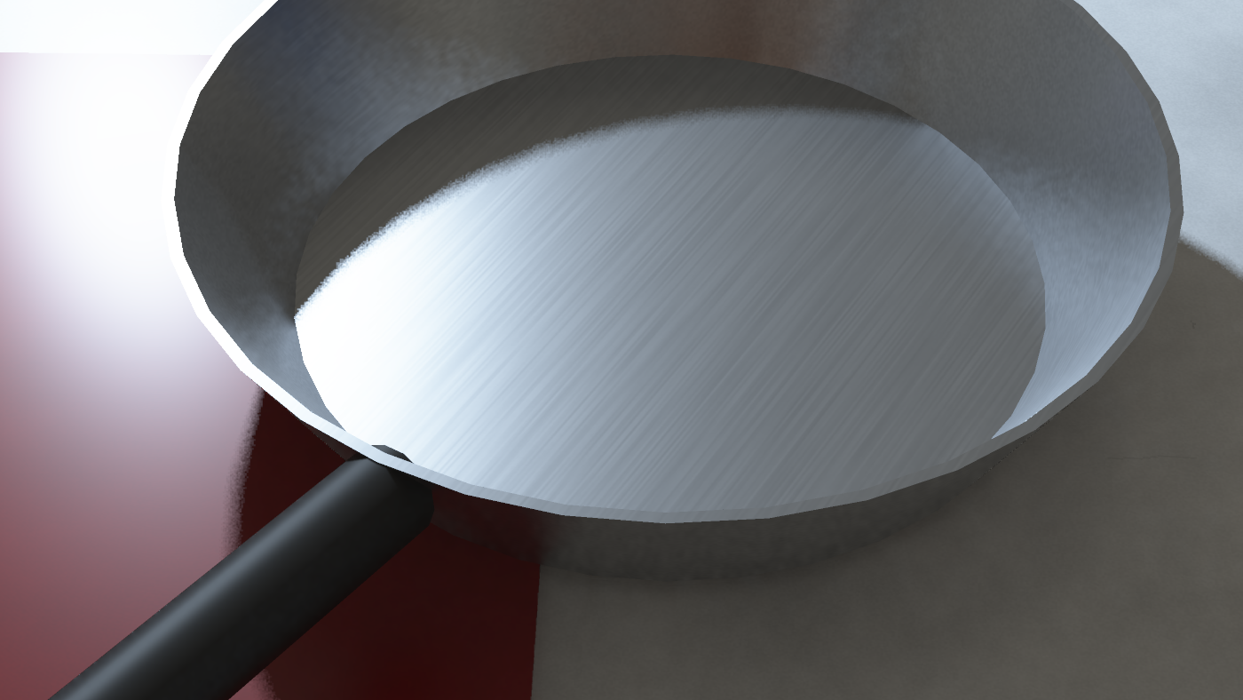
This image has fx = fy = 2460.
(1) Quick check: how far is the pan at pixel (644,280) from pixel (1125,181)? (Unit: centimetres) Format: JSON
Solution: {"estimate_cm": 12.0}
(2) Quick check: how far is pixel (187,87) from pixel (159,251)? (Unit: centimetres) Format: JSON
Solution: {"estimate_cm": 6.9}
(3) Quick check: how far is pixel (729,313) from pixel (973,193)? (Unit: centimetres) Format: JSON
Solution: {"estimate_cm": 7.9}
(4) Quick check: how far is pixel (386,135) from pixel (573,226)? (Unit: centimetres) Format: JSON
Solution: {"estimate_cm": 6.2}
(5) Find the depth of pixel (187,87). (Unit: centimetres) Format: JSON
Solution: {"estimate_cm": 67.7}
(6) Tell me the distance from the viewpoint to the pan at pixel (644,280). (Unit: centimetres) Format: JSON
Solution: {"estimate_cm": 61.2}
